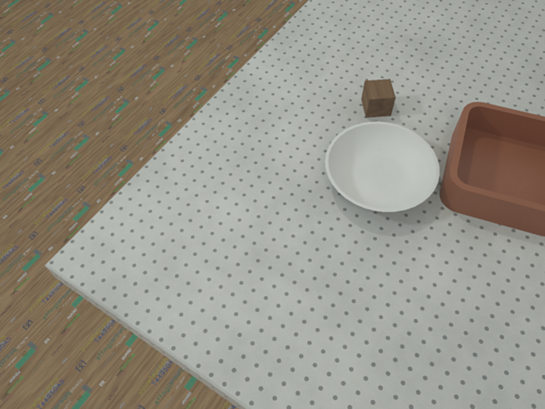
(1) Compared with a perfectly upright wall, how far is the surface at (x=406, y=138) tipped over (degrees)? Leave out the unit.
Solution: 36
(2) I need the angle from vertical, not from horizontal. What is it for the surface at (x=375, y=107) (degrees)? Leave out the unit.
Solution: 0
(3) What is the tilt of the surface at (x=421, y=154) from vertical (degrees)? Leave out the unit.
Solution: 39
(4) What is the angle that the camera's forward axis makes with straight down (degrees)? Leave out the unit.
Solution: 33
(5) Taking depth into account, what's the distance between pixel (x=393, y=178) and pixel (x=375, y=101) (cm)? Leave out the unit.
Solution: 9.1
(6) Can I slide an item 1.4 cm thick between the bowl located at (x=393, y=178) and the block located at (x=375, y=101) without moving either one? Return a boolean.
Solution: True
